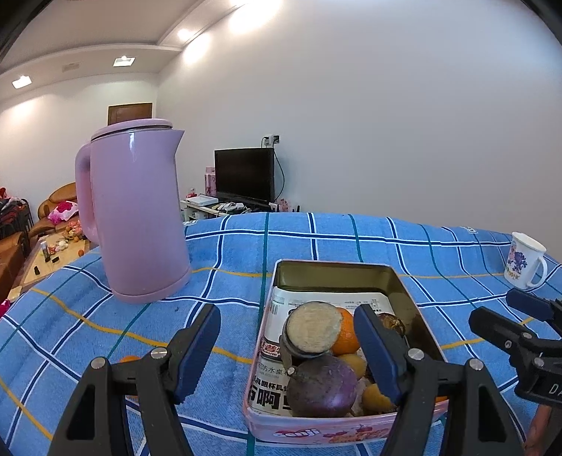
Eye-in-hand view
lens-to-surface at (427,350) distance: 0.15 metres
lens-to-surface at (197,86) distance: 2.43 metres
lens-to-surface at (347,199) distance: 1.54 metres
